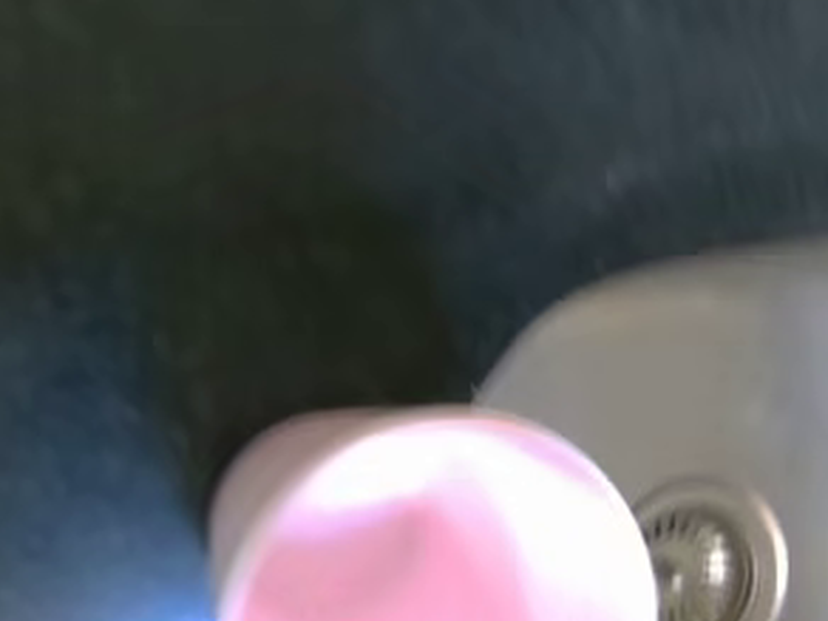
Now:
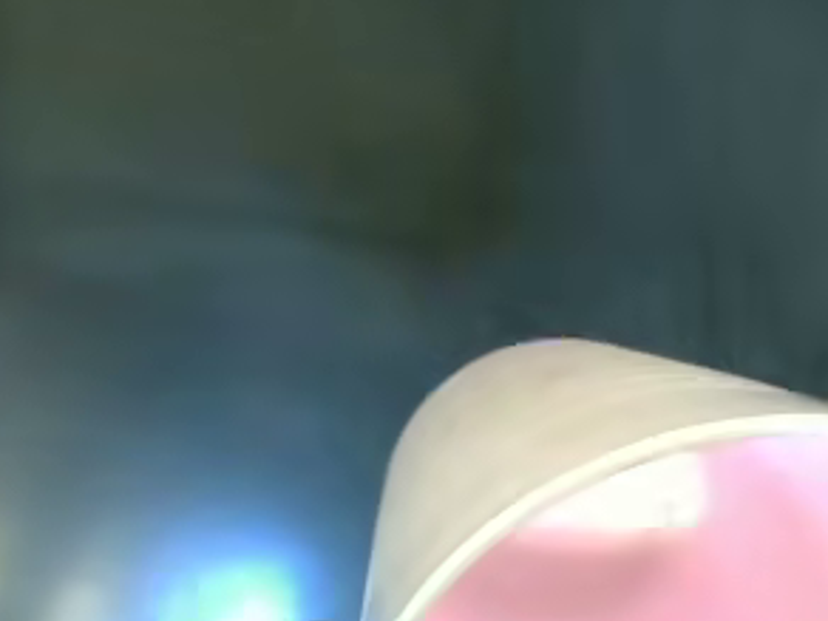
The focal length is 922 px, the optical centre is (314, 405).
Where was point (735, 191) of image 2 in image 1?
[281, 75]
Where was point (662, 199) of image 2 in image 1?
[184, 117]
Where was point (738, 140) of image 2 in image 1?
[260, 9]
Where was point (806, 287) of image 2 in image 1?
[423, 169]
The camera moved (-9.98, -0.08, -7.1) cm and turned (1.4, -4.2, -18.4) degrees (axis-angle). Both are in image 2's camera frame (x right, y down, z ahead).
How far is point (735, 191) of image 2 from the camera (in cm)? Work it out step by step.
Same point in image 1: (281, 75)
Lens distortion: small
With the camera's turn undone = (281, 75) rotated by (-1.4, 4.2, 18.4) degrees = (449, 116)
Disparity in x = 449 − 735 = -286 px
Pixels from centre = 449 − 314 = 135 px
Depth = (focal length × move right − pixels from centre × move ahead) ÷ disparity = (922 × (-9.98) − 135 × (-7.1)) ÷ (-286) = (-9201.56 − (-958.5)) ÷ (-286) = -8243.06 ÷ (-286) = 28.8 cm
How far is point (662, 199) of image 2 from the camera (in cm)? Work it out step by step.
Same point in image 1: (184, 117)
Lens distortion: small
With the camera's turn undone = (184, 117) rotated by (-1.4, 4.2, 18.4) degrees = (344, 127)
Disparity in x = 344 − 662 = -318 px
Pixels from centre = 344 − 314 = 30 px
Depth = (focal length × move right − pixels from centre × move ahead) ÷ disparity = (922 × (-9.98) − 30 × (-7.1)) ÷ (-318) = (-9201.56 − (-213)) ÷ (-318) = -8988.56 ÷ (-318) = 28.3 cm
